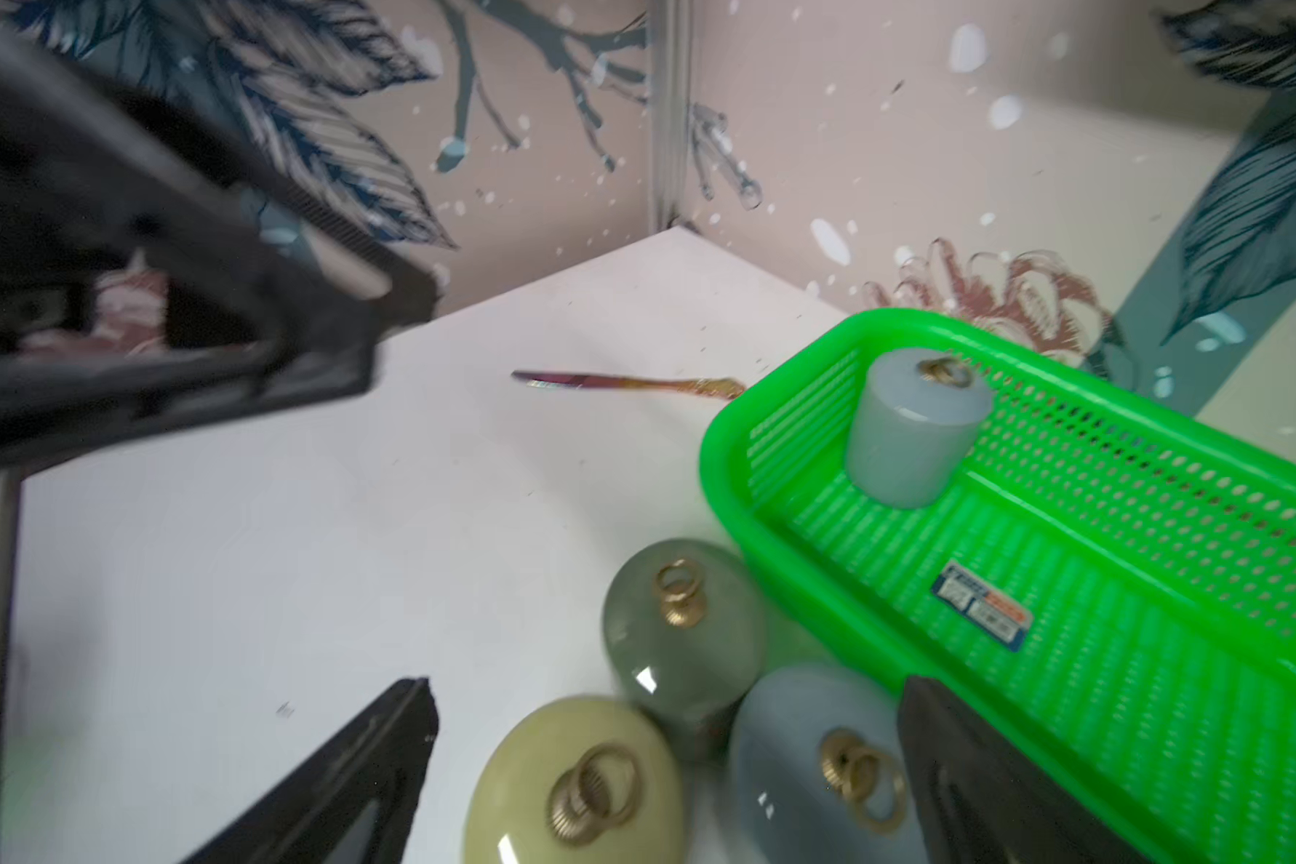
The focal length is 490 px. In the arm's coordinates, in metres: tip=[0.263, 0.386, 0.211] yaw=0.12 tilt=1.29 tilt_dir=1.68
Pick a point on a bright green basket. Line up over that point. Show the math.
Bright green basket: at (1096, 596)
Going straight down, the gripper lands at: (650, 831)
Gap right in the picture: about 0.297 m
Gap up in the picture: about 0.136 m
Picture right, in the arm's axes = (cos(yaw), sin(yaw)) = (cos(0.12), sin(0.12)) = (0.993, 0.120)
Picture up, in the arm's axes = (-sin(yaw), cos(yaw)) = (-0.120, 0.993)
Move = gap right * picture right + gap up * picture up = 0.297 * (0.993, 0.120) + 0.136 * (-0.120, 0.993) = (0.279, 0.171) m
New position = tip + move = (0.263, 0.386) + (0.279, 0.171) = (0.542, 0.557) m
Distance to move = sqrt(0.279^2 + 0.171^2) = 0.327 m
Lined up before moving (within 0.02 m)? 0.327 >= 0.02, so no
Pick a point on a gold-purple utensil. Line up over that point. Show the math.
Gold-purple utensil: at (627, 382)
Going straight down, the gripper lands at: (650, 831)
Gap right in the picture: about -0.030 m
Gap up in the picture: about 0.341 m
Picture right, in the arm's axes = (cos(yaw), sin(yaw)) = (cos(0.12), sin(0.12)) = (0.993, 0.120)
Picture up, in the arm's axes = (-sin(yaw), cos(yaw)) = (-0.120, 0.993)
Move = gap right * picture right + gap up * picture up = -0.030 * (0.993, 0.120) + 0.341 * (-0.120, 0.993) = (-0.071, 0.335) m
New position = tip + move = (0.263, 0.386) + (-0.071, 0.335) = (0.192, 0.721) m
Distance to move = sqrt((-0.071)^2 + 0.335^2) = 0.342 m
Lined up before moving (within 0.02 m)? 0.342 >= 0.02, so no
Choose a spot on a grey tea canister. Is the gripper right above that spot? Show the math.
Grey tea canister: at (914, 430)
Going straight down, the gripper lands at: (650, 831)
Gap right in the picture: about 0.168 m
Gap up in the picture: about 0.201 m
Picture right, in the arm's axes = (cos(yaw), sin(yaw)) = (cos(0.12), sin(0.12)) = (0.993, 0.120)
Picture up, in the arm's axes = (-sin(yaw), cos(yaw)) = (-0.120, 0.993)
Move = gap right * picture right + gap up * picture up = 0.168 * (0.993, 0.120) + 0.201 * (-0.120, 0.993) = (0.143, 0.220) m
New position = tip + move = (0.263, 0.386) + (0.143, 0.220) = (0.406, 0.606) m
Distance to move = sqrt(0.143^2 + 0.220^2) = 0.262 m
Lined up (within 0.02 m)? 0.262 >= 0.02, so no
